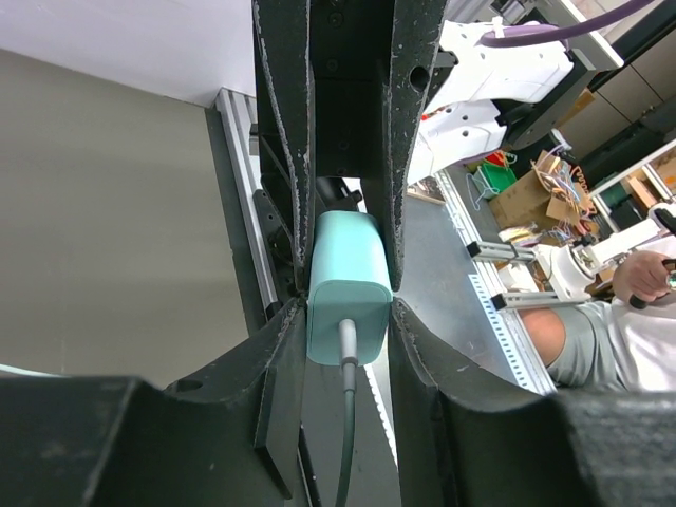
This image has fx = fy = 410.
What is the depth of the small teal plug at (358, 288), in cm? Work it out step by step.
Physical span ≈ 2.5 cm
Edges: (311, 287), (391, 290)
Span in the image = √((391 − 311)² + (290 − 287)²) = 80 px
Distance from the camera = focal length × physical span ÷ span in the image = 410 × 2.5 ÷ 80 = 12.8 cm
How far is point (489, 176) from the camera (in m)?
3.317
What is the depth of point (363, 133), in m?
0.195
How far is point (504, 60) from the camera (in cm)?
35.6
